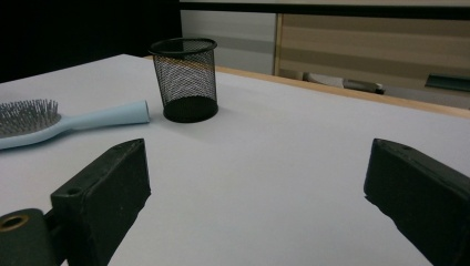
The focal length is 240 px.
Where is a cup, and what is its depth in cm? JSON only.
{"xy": [183, 54], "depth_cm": 28.7}
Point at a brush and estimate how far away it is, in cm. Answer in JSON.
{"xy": [31, 121], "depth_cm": 29.1}
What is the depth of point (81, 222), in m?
0.058
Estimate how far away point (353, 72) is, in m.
1.355
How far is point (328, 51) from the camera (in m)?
1.370
